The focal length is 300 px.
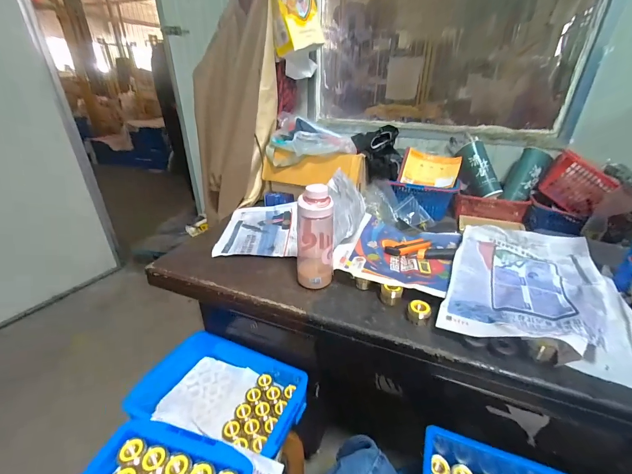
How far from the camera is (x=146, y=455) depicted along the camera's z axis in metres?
0.465

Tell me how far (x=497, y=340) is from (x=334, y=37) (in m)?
0.970

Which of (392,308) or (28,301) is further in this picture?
(28,301)

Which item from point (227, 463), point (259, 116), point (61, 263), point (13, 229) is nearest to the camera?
point (227, 463)

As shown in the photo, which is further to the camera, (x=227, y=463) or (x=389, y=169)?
(x=389, y=169)

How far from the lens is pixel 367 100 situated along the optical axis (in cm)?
109.3

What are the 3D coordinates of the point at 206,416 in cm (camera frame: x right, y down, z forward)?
(-24.7, 40.7, 67.3)

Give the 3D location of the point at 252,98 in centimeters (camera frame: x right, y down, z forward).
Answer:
(-20.3, -44.0, 94.1)

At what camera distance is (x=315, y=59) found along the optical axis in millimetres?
993

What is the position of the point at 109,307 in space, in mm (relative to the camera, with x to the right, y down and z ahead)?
(-1340, 458, 1930)

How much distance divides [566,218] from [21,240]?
7.856ft

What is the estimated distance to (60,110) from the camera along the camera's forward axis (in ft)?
5.133

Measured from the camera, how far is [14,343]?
1.439 m

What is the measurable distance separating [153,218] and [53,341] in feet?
3.213

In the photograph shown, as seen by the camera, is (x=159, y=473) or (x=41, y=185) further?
(x=41, y=185)

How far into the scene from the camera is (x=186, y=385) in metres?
0.749

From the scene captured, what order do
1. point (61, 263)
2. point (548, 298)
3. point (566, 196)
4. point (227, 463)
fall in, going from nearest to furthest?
point (227, 463) → point (548, 298) → point (566, 196) → point (61, 263)

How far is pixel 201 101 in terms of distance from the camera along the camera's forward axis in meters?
1.000

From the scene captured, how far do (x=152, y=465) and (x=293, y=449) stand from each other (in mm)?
398

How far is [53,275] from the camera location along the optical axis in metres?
1.704

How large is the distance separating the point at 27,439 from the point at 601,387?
2.044 metres

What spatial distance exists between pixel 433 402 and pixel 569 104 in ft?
2.842

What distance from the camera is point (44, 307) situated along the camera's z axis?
65.30 inches
